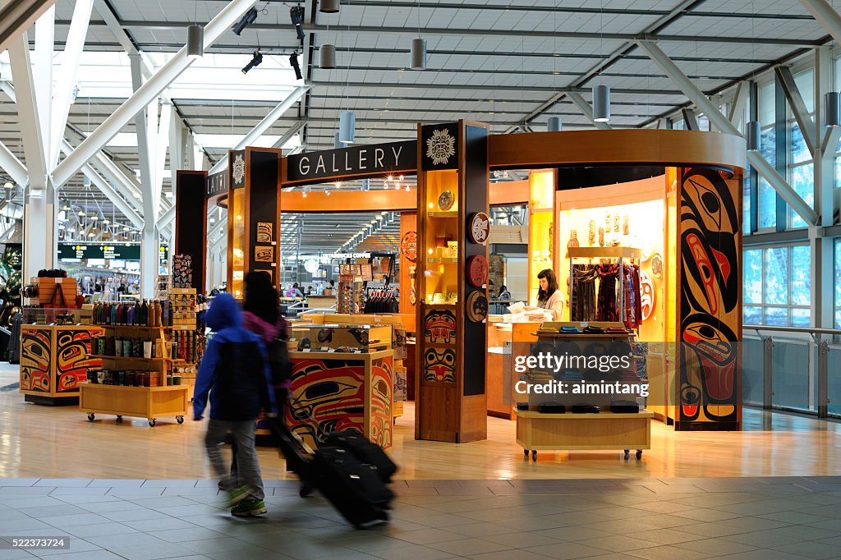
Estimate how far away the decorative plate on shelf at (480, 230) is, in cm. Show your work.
Opposite edges: (478, 212), (478, 244)
Physical size ≈ 30.5 cm
Size in pixels = 244 - 212 = 32 px
Focal length ≈ 890 px
Distance = focal length × physical size / size in pixels = 890 × 30.5 / 32 = 848.3 cm
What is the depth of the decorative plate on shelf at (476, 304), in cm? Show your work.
Opposite edges: (476, 290), (476, 322)
Physical size ≈ 30.6 cm
Size in pixels = 322 - 290 = 32 px
Distance = focal length × physical size / size in pixels = 890 × 30.6 / 32 = 851.1 cm
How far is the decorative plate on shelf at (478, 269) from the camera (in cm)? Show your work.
Opposite edges: (477, 254), (478, 287)
Physical size ≈ 30.9 cm
Size in pixels = √((478 - 477)² + (287 - 254)²) = 33 px
Distance = focal length × physical size / size in pixels = 890 × 30.9 / 33 = 833.4 cm
